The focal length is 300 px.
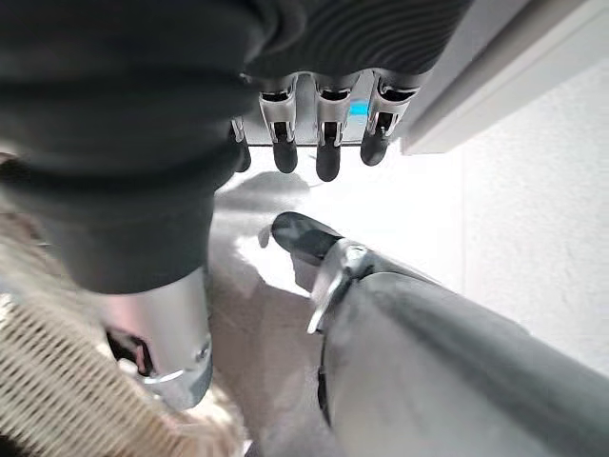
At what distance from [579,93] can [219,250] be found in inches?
27.20

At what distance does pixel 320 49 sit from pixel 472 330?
0.16m

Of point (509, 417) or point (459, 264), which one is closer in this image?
point (509, 417)

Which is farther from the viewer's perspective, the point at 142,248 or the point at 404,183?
the point at 404,183

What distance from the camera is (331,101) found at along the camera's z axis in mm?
144

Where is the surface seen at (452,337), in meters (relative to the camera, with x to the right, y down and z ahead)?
(0.086, 0.050, 0.160)

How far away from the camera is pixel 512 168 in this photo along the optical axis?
0.52 m

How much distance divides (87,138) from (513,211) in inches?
24.98

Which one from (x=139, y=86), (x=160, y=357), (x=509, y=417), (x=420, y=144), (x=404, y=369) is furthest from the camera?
(x=420, y=144)

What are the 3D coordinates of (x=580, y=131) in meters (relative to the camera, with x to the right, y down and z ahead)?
(0.511, -0.196, 0.523)

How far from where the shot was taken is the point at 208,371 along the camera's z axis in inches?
4.33

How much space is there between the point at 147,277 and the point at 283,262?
45.3 cm

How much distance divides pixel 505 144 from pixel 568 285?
0.879 ft

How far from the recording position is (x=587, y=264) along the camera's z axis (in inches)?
20.50

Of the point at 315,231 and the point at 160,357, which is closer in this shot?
the point at 160,357

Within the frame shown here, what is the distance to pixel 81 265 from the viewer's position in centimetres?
6.2

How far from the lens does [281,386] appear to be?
1.673ft

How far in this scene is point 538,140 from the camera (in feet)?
1.72

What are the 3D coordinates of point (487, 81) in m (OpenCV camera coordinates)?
(0.194, -0.159, 0.295)

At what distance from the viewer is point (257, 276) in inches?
20.39

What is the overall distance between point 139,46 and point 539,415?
16.4 cm

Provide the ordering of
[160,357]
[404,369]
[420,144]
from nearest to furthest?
[160,357]
[404,369]
[420,144]

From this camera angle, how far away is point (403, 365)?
16.4 centimetres
